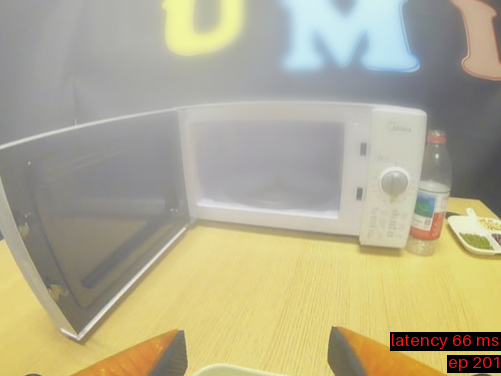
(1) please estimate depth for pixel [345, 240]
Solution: approximately 46.1cm
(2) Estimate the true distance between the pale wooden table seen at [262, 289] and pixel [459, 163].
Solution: approximately 62.3cm
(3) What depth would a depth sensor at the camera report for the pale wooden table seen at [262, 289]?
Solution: approximately 35.0cm
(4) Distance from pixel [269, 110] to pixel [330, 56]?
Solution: approximately 40.3cm
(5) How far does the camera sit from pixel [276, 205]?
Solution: approximately 49.2cm
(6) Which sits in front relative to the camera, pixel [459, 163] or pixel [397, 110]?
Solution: pixel [397, 110]
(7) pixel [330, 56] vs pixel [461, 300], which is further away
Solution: pixel [330, 56]
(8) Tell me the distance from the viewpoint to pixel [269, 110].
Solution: approximately 39.6cm
